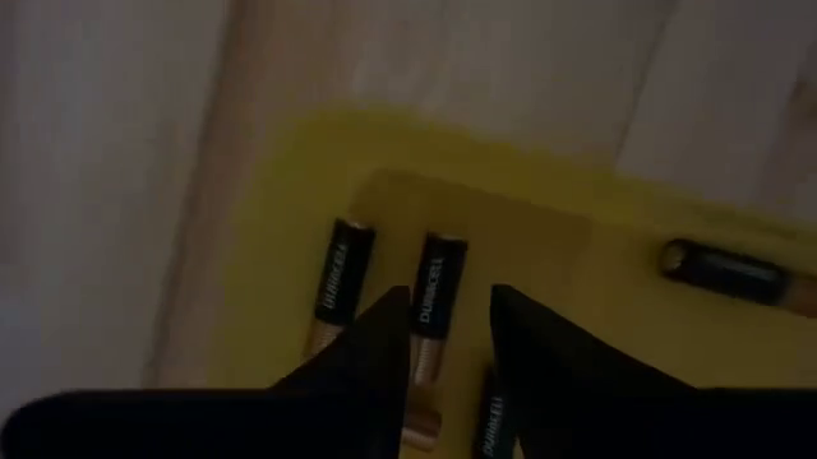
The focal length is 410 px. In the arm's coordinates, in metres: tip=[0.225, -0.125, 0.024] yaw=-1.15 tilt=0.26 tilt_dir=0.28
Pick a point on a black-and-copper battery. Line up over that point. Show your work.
Black-and-copper battery: at (345, 263)
Where the gripper would land: (441, 288)
Error right in the picture: about -0.030 m
Error up in the picture: about 0.008 m
Picture right, in the arm's axes = (cos(yaw), sin(yaw)) = (cos(-1.15), sin(-1.15)) = (0.408, -0.913)
Picture up, in the arm's axes = (-sin(yaw), cos(yaw)) = (0.913, 0.408)
Move = error right * picture right + error up * picture up = -0.030 * (0.408, -0.913) + 0.008 * (0.913, 0.408) = (-0.005, 0.031) m
Target = tip + move = (0.225, -0.125) + (-0.005, 0.031) = (0.220, -0.094) m
Length of the move = sqrt((-0.005)^2 + 0.031^2) = 0.031 m
Lined up before the move (within 0.02 m)? 0.031 >= 0.02, so no
